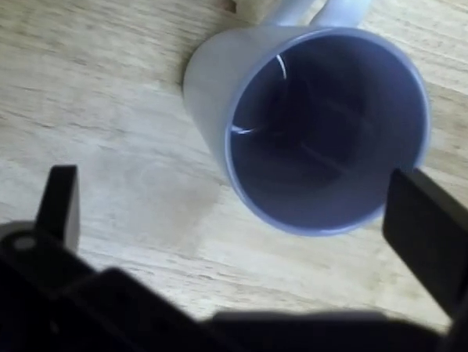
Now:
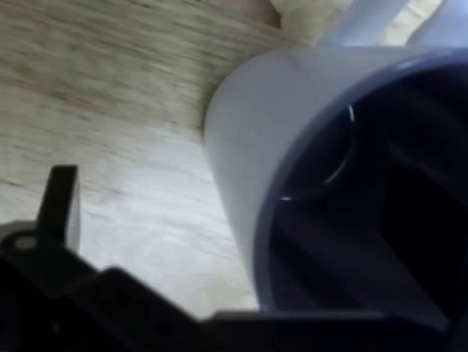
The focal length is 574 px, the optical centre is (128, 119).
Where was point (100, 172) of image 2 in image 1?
[109, 117]
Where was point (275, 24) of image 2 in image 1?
[232, 10]
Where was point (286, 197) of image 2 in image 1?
[244, 130]
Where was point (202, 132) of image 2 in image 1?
[181, 87]
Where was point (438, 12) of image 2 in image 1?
[325, 6]
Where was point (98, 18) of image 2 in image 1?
[108, 6]
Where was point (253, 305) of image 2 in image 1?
[218, 211]
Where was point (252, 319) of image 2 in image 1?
on the gripper
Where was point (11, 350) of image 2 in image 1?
on the gripper
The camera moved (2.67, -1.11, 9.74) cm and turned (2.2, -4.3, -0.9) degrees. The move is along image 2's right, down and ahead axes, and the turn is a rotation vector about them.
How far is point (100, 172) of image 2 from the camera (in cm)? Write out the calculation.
Same point in image 1: (109, 117)
Lens distortion: small
With the camera's turn undone = (109, 117) rotated by (-2.2, 4.3, 0.9) degrees = (152, 139)
Shift in x = 152 - 100 = 52 px
Pixels from centre = 152 - 128 = 24 px
Depth = (focal length * move right - pixels from centre * move ahead) / shift = (574 * 2.67 - 24 * 9.74) / 52 = (1532.58 - 233.76) / 52 = 1298.82 / 52 = 25.0 cm
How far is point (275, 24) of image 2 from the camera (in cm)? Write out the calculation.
Same point in image 1: (232, 10)
Lens distortion: small
With the camera's turn undone = (232, 10) rotated by (-2.2, 4.3, 0.9) degrees = (278, 33)
Shift in y = 33 - 24 = 9 px, too small to triangulate
Depth by eye: about 23.8 cm
